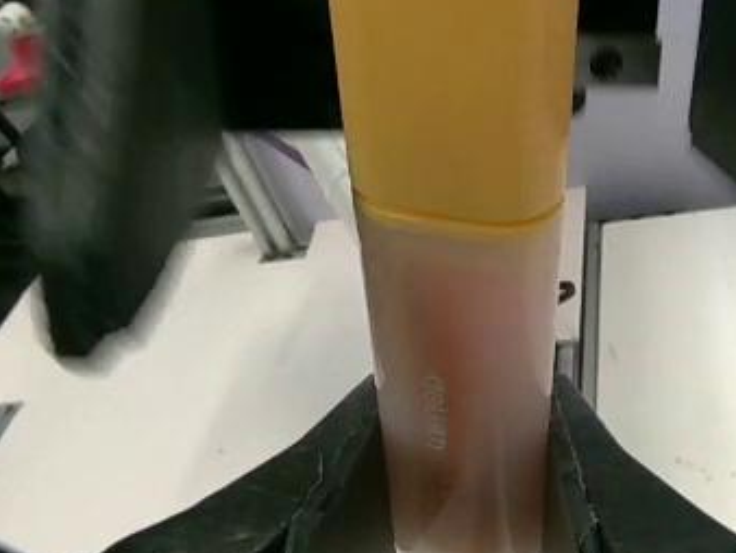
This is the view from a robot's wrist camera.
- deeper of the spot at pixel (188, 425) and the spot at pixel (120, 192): The spot at pixel (188, 425).
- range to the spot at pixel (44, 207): 75 mm.
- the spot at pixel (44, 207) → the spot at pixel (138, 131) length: 11 mm.
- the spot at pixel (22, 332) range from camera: 918 mm.
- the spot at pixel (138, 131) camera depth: 81 mm.
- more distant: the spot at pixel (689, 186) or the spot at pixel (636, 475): The spot at pixel (689, 186).
